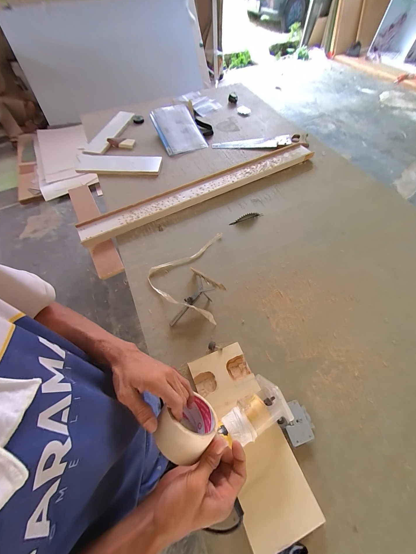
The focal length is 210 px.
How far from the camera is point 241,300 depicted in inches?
26.30

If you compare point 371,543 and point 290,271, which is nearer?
point 371,543

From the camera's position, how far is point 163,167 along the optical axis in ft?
3.37

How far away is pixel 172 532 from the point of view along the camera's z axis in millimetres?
245

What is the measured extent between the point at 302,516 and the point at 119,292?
147.5 cm

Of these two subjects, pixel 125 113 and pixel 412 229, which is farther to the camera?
pixel 125 113

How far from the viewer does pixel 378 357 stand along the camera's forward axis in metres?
0.57

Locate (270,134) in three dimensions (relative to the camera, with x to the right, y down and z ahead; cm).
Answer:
(35.3, -81.0, 117.8)

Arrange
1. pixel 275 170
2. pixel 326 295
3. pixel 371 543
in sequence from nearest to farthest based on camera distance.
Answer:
1. pixel 371 543
2. pixel 326 295
3. pixel 275 170

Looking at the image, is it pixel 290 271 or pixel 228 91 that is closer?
pixel 290 271

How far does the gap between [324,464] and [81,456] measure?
1.658 ft

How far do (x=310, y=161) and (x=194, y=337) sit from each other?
1.00 m

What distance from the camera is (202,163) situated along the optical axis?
3.527 feet

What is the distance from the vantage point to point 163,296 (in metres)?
0.68

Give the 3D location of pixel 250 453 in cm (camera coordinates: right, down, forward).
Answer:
(9.4, 39.3, 46.2)

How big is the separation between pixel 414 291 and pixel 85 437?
3.043ft

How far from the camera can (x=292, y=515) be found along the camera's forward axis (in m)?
0.40

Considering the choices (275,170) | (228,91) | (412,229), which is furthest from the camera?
(228,91)

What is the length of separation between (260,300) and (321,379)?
0.865 feet

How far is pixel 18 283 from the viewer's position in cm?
31.9

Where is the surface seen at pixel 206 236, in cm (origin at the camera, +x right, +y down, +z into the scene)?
(-0.5, -15.7, 80.4)

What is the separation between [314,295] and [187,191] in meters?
0.66

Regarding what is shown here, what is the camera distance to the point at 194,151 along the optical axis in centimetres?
109.2
